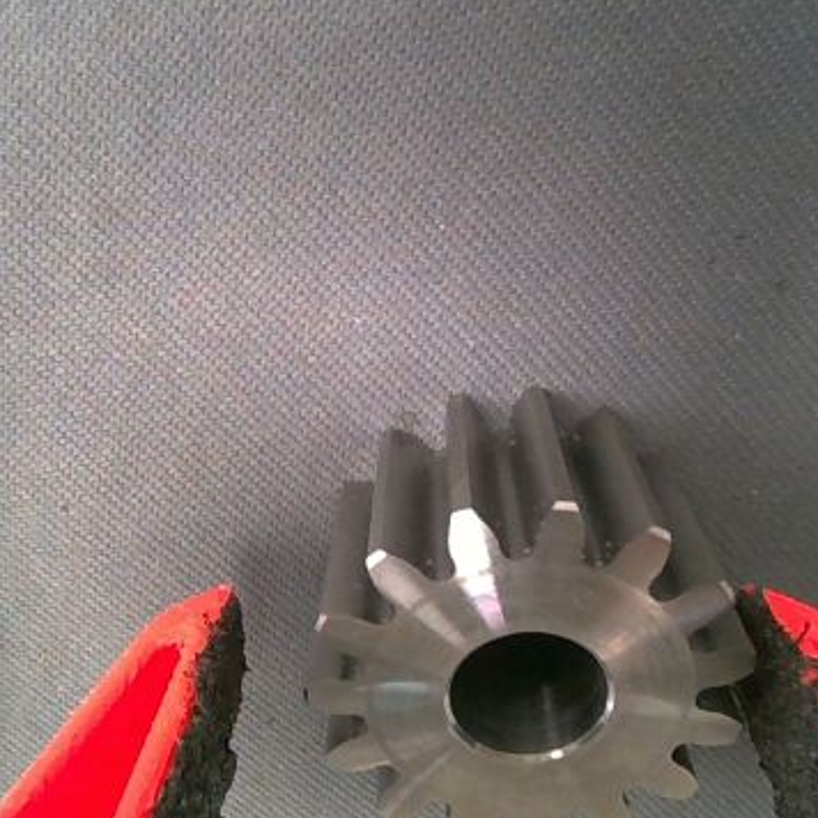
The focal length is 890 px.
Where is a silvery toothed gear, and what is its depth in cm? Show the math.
Position in the image: (520, 651)
Edges: (326, 583), (753, 663)
Size in pixels = sqrt((753 - 326)^2 + (663 - 583)^2) = 434 px
Physical size ≈ 4.0 cm
Distance from the camera = focal length * physical size / size in pixels = 890 * 4.0 / 434 = 8.2 cm
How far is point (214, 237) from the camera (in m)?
0.088
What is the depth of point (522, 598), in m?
0.077
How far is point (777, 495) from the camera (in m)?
0.099
